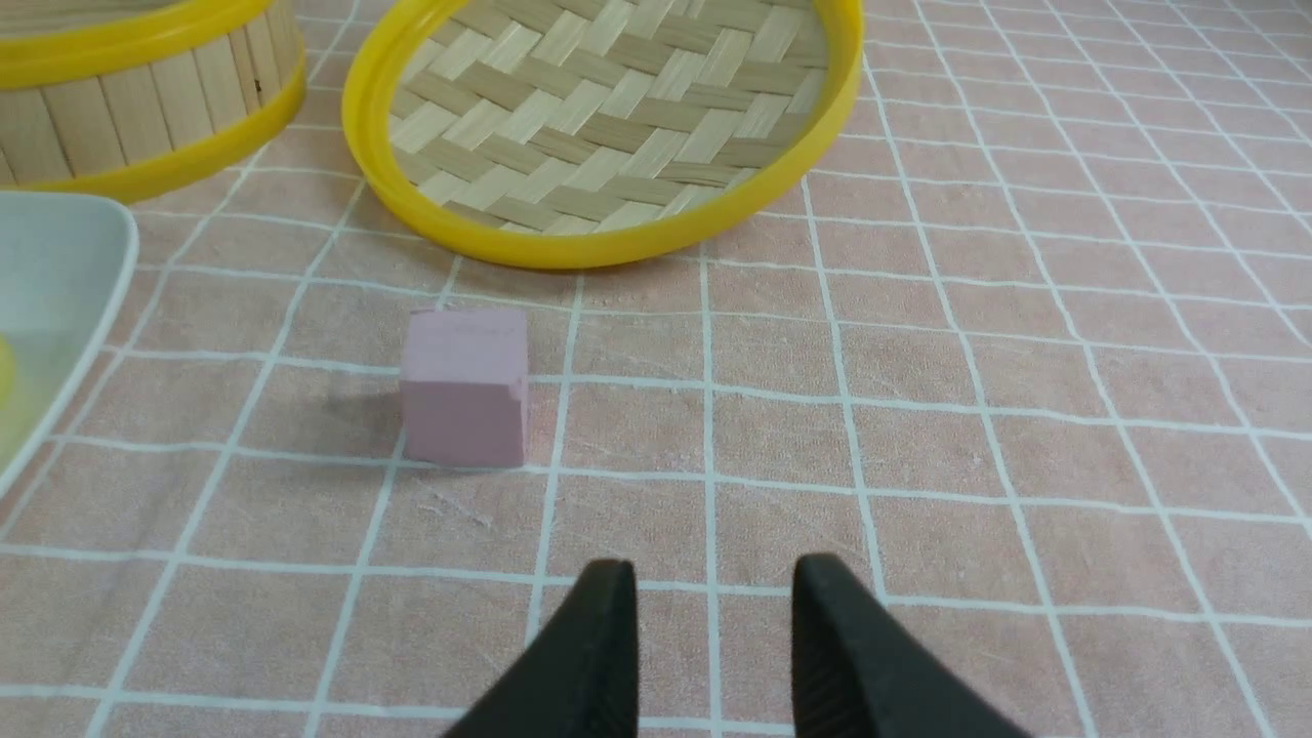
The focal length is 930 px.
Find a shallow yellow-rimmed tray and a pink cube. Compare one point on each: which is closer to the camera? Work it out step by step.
Shallow yellow-rimmed tray: pixel (580, 129), depth ≈ 41.6 cm
Pink cube: pixel (466, 344), depth ≈ 27.3 cm
Depths: 27.3 < 41.6
Answer: pink cube
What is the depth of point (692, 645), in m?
0.245
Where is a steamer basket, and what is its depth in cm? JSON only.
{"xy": [152, 85], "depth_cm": 35.6}
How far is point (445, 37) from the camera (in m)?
0.448
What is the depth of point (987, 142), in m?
0.475
